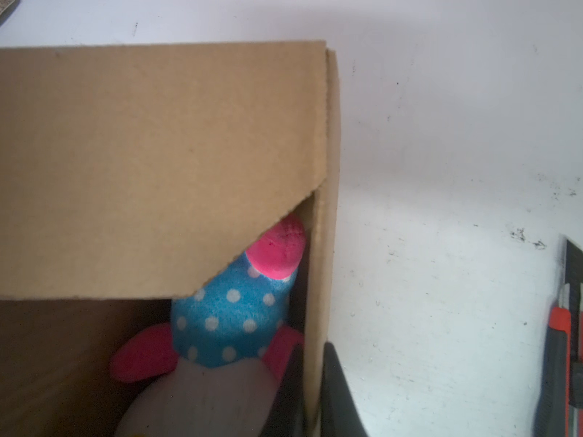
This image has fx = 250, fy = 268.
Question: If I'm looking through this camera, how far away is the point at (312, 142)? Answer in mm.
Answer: The point at (312, 142) sits about 65 millimeters away.

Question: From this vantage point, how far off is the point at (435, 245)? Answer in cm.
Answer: About 21 centimeters.

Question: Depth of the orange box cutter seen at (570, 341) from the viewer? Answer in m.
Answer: It's about 0.18 meters away.

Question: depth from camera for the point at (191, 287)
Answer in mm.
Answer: Somewhere near 68 millimeters.

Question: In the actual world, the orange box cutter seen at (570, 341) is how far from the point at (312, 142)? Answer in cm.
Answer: About 28 centimeters.

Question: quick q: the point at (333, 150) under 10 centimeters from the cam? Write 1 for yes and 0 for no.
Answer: 1

